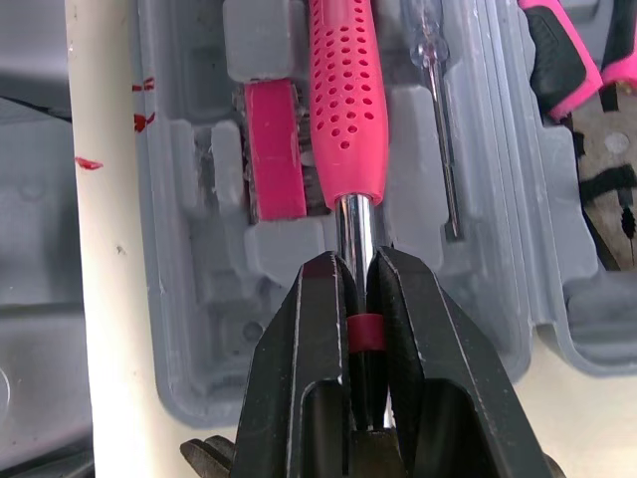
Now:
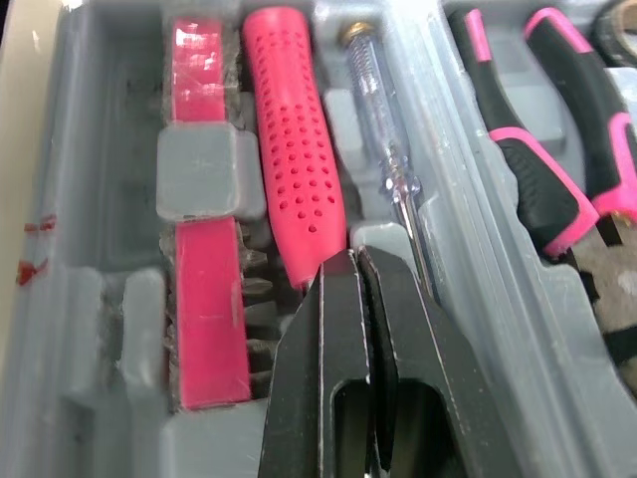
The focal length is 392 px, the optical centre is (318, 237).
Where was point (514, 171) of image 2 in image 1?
[535, 40]
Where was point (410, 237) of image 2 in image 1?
[434, 99]
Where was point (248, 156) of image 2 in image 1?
[300, 24]
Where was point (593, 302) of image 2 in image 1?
[578, 157]
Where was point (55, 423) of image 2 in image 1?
[176, 227]
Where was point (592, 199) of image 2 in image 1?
[604, 67]
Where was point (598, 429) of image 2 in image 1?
[556, 248]
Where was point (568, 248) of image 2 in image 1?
[569, 112]
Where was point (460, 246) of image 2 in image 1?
[474, 107]
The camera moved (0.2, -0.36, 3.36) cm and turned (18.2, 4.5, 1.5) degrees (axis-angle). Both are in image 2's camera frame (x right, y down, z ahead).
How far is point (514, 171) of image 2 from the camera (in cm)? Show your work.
Same point in image 1: (535, 40)
Lens distortion: small
Corrected for the turn = (535, 40) rotated by (-18.2, -4.5, -1.5) degrees = (475, 178)
Shift in x = 475 - 514 = -39 px
Pixels from centre = 475 - 318 = 157 px
Depth = (focal length · move right - pixels from centre · move ahead) / shift = (392 · 0.2 - 157 · 3.36) / (-39) = (78.4 - 527.52) / (-39) = -449.12 / (-39) = 11.5 cm
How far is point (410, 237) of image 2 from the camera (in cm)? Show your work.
Same point in image 1: (434, 99)
Lens distortion: small
Corrected for the turn = (434, 99) rotated by (-18.2, -4.5, -1.5) degrees = (394, 228)
Shift in x = 394 - 410 = -16 px
Pixels from centre = 394 - 318 = 76 px
Depth = (focal length · move right - pixels from centre · move ahead) / shift = (392 · 0.2 - 76 · 3.36) / (-16) = (78.4 - 255.36) / (-16) = -176.96 / (-16) = 11.1 cm
